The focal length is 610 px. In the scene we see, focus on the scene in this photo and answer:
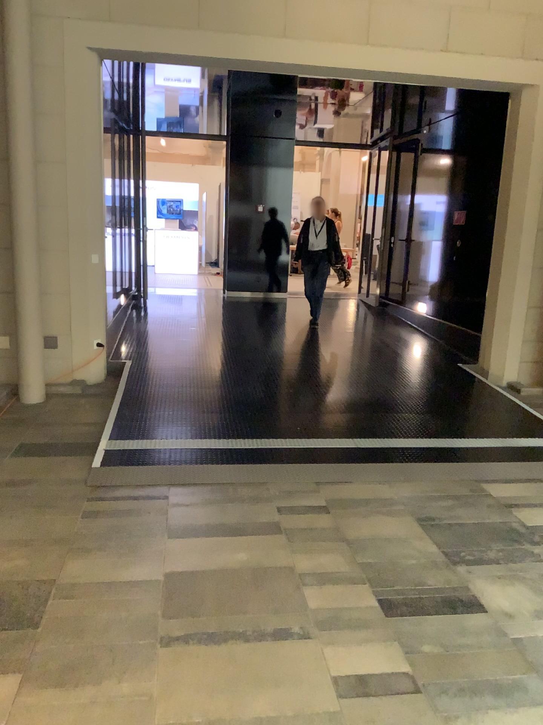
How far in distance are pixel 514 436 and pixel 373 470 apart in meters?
1.35

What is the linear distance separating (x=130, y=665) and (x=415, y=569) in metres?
1.37

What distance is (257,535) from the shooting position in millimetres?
3080

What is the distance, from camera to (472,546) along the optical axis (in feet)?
10.0

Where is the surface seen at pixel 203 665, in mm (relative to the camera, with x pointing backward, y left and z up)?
(-2148, 245, -1081)

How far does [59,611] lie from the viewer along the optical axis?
7.91 feet

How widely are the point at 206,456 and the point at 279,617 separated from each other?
5.77ft

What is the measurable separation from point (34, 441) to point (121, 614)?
2.17m

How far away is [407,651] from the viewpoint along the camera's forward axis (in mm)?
2266

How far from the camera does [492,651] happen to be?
2.29 m

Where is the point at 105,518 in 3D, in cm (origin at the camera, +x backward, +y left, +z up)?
(-319, 89, -83)

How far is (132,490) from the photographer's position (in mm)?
3545

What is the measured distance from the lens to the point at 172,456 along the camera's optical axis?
4.04 meters

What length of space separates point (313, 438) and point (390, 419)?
0.78 metres

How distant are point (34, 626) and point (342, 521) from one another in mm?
1613

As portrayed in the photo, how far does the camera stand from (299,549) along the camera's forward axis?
2959 mm

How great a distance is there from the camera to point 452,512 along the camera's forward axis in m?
3.43

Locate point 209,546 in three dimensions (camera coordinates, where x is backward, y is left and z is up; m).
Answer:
(-2.95, 0.31, -0.91)
